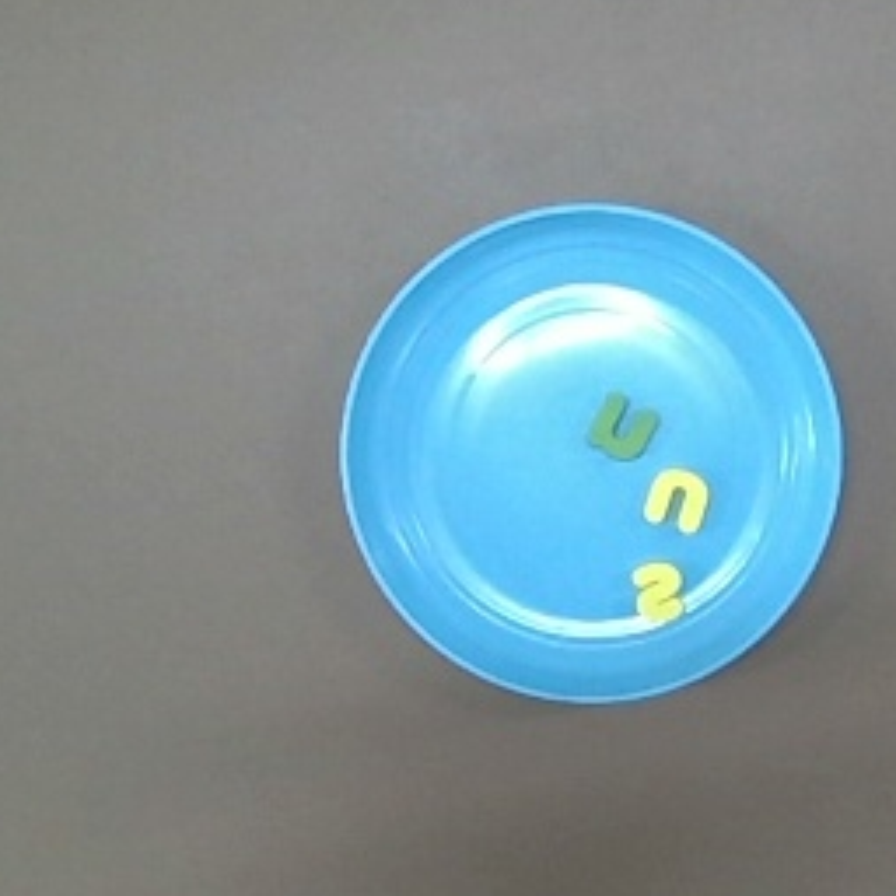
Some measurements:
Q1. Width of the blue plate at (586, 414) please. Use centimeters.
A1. 19.7cm

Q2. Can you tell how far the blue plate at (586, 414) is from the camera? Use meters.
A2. 0.554m

